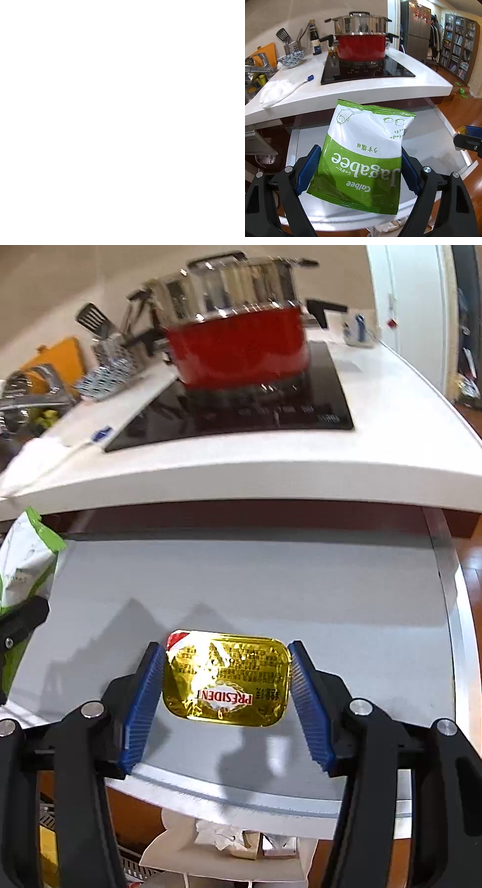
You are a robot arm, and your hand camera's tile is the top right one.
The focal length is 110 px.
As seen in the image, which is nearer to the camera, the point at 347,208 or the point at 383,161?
the point at 383,161

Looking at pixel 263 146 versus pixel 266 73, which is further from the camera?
pixel 266 73

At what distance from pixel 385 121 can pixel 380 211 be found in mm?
86

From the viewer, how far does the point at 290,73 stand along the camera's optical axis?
0.40 meters

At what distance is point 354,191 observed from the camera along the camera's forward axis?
0.08 meters

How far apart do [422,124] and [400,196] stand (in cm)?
24.5

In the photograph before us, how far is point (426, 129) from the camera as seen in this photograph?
0.33 m

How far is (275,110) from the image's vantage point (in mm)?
234

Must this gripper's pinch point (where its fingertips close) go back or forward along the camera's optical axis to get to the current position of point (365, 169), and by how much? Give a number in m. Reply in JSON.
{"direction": "back", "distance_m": 0.041}

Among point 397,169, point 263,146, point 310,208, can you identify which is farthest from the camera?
point 263,146

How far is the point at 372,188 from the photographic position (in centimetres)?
8.2

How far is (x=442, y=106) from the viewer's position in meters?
1.55

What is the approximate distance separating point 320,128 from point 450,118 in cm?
183.0

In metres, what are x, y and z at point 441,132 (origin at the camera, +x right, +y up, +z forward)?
(0.273, -0.048, 0.318)

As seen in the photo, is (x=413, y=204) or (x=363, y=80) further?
(x=363, y=80)

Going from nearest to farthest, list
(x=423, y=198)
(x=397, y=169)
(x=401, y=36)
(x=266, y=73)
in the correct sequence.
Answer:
(x=423, y=198), (x=397, y=169), (x=266, y=73), (x=401, y=36)

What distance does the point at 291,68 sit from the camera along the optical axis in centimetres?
45.0

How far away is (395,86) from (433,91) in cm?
15.2

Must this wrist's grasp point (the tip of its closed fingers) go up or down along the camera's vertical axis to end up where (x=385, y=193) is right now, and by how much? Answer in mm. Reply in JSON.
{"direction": "down", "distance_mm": 29}

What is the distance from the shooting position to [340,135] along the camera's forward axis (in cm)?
10.8

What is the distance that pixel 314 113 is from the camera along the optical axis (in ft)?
0.93

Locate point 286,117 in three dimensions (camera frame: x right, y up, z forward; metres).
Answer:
(-0.223, 0.003, 0.270)

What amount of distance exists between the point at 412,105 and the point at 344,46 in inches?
12.34

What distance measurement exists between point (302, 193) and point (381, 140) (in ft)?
0.80

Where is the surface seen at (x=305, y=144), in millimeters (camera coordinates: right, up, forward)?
(-170, -77, 289)

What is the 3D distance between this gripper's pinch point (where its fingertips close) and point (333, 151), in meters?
0.04

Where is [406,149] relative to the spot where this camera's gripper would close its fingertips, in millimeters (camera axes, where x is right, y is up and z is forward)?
(125, -49, 153)
